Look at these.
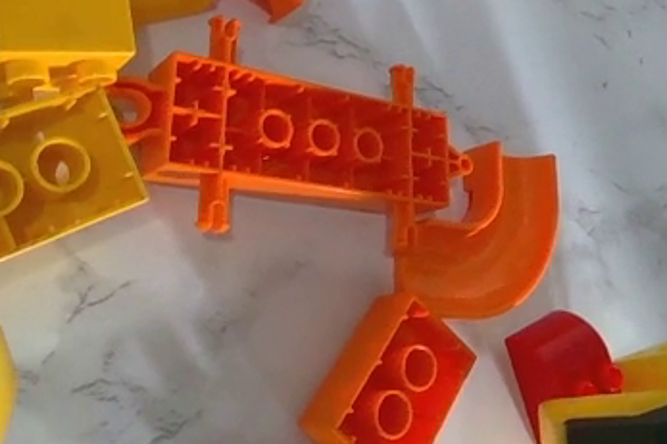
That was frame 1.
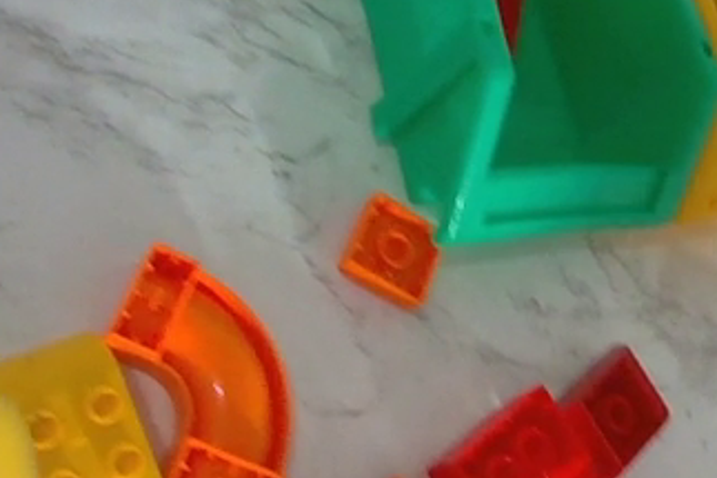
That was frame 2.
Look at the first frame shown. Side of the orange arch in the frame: right.
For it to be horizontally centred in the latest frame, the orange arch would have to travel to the right.
